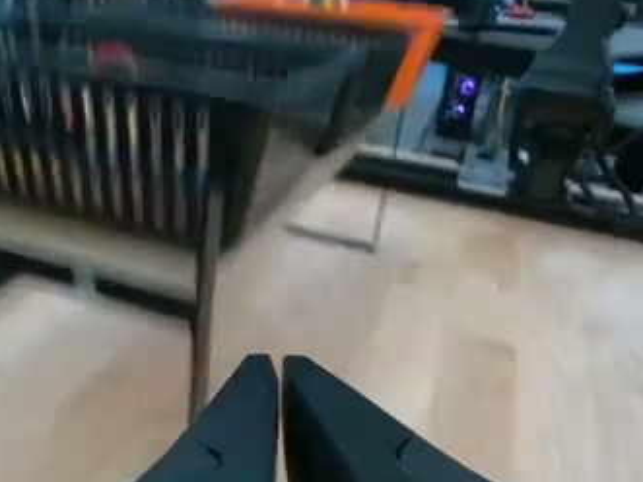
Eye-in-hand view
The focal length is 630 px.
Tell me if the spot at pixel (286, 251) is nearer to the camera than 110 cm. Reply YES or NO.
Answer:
YES
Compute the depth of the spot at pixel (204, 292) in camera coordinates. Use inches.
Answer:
Approximately 7 in.
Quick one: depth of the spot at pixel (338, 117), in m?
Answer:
It's roughly 0.28 m from the lens.
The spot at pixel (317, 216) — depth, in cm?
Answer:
The spot at pixel (317, 216) sits about 65 cm away.
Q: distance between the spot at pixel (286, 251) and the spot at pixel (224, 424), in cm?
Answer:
Close to 49 cm.
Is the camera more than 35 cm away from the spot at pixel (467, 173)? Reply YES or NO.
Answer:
YES
